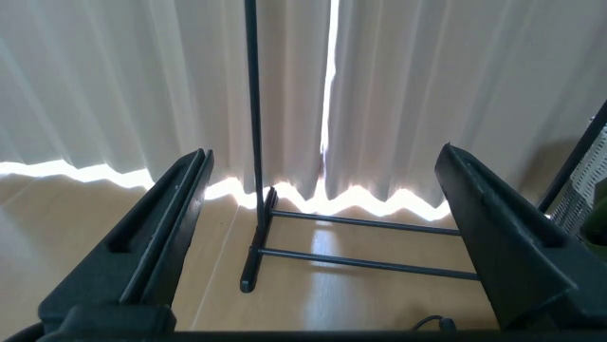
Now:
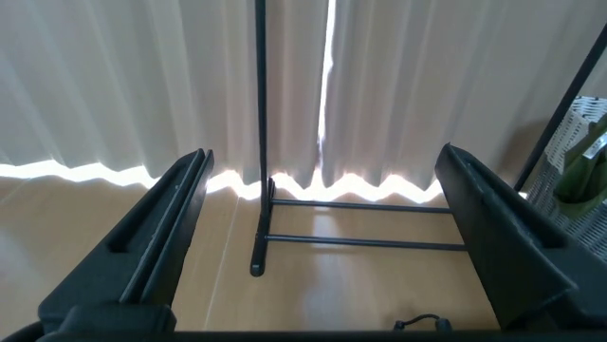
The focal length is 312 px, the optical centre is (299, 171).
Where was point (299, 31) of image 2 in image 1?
[301, 36]
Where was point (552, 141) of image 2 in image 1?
[579, 165]
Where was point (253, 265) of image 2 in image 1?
[243, 281]
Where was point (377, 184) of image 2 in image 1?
[384, 199]
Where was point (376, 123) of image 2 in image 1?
[383, 134]
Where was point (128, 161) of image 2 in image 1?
[132, 164]
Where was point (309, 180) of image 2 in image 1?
[312, 190]
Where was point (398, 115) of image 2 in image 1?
[408, 127]
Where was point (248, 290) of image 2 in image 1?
[235, 307]
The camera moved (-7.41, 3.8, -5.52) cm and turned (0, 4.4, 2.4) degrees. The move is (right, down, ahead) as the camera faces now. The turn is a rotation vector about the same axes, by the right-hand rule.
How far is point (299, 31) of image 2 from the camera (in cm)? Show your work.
Same point in image 1: (301, 36)
Lens distortion: small
With the camera's turn undone = (301, 36) rotated by (0, -4.4, -2.4) degrees = (271, 36)
Disparity in x = 271 - 299 = -28 px
Pixels from centre = 271 - 299 = -28 px
Depth = (focal length * move right - pixels from centre * move ahead) / disparity = (312 * (-7.41) - (-28) * (-5.52)) / (-28) = (-2311.92 - 154.56) / (-28) = -2466.48 / (-28) = 88.1 cm
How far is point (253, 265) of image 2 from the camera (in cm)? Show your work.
Same point in image 1: (243, 281)
Lens distortion: small
With the camera's turn undone = (243, 281) rotated by (0, -4.4, -2.4) degrees = (223, 286)
Disparity in x = 223 - 253 = -30 px
Pixels from centre = 223 - 299 = -76 px
Depth = (focal length * move right - pixels from centre * move ahead) / disparity = (312 * (-7.41) - (-76) * (-5.52)) / (-30) = (-2311.92 - 419.52) / (-30) = -2731.44 / (-30) = 91.0 cm
